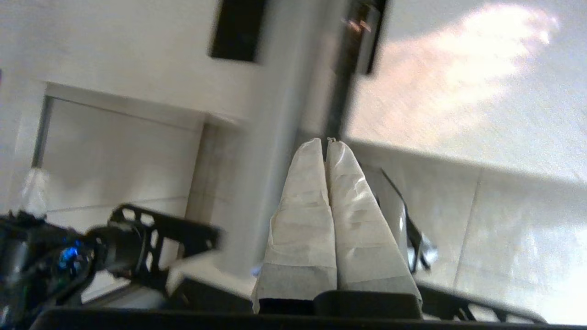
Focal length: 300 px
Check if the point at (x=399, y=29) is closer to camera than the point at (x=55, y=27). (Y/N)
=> Y
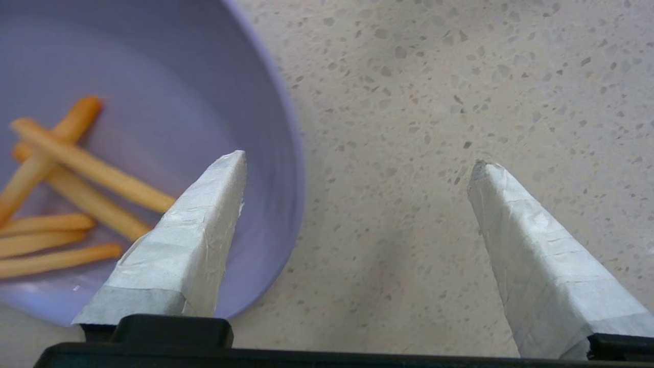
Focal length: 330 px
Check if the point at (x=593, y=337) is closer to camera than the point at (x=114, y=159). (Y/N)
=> Y
